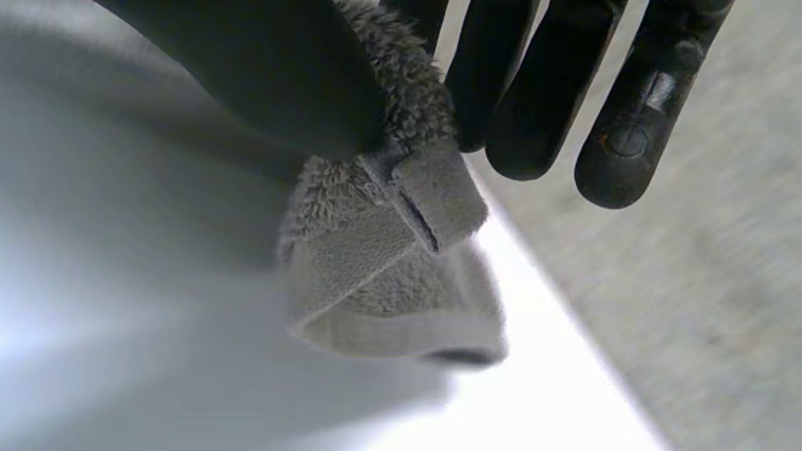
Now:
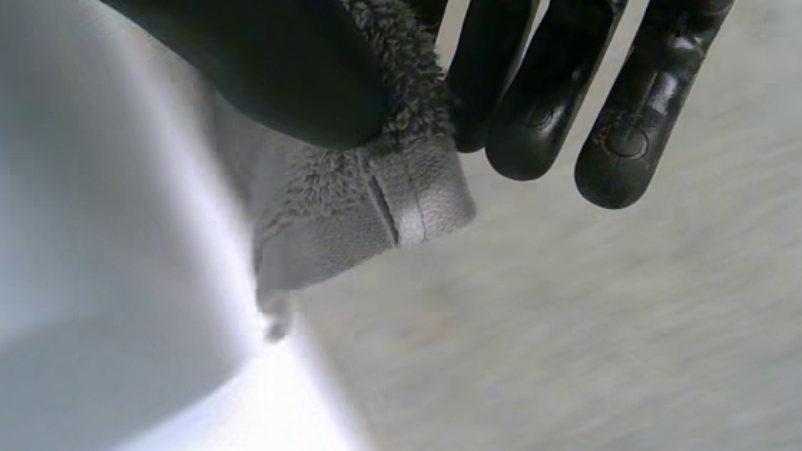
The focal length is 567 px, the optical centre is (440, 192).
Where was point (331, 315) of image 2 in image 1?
[615, 336]
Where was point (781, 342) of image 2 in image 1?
out of view
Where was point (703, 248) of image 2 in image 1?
out of view
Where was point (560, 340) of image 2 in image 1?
out of view
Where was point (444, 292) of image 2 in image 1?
[740, 304]
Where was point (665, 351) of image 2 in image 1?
out of view
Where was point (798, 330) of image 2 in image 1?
out of view
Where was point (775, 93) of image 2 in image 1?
out of view
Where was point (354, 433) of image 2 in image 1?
out of view
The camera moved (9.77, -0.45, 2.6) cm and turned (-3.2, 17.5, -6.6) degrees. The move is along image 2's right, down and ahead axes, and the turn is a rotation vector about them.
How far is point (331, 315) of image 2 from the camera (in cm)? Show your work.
In image 1: (615, 336)
Lens distortion: small
Without the rotation = (615, 336) rotated by (3.2, -17.5, 6.6) degrees = (421, 306)
Parallax in x = 421 − 331 = 90 px
Pixels from centre = 421 − 440 = -19 px
Depth = (focal length × move right − pixels from centre × move ahead) ÷ parallax = (567 × 9.77 − (-19) × 2.6) ÷ 90 = (5539.59 − (-49.4)) ÷ 90 = 5588.99 ÷ 90 = 62.1 cm
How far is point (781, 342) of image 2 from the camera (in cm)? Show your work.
In image 1: out of view, so can't triangulate
Estimated depth ≈ 54.2 cm
